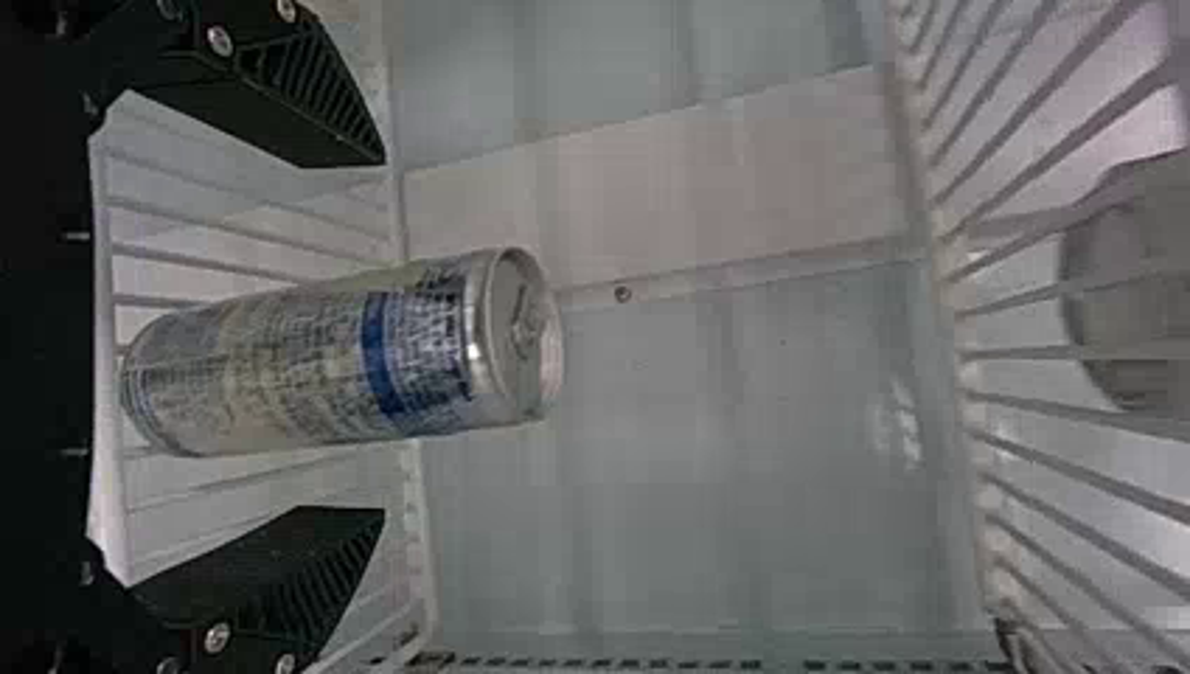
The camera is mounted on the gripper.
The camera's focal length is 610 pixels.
Estimate how far from the lens the can is. Report lengths in centimetres.
17.1 cm.
Determine the physical width of the can. Report lengths in centimetres.
5.0 cm.
How long is the can in actual size? Report lengths in centimetres.
13.9 cm.
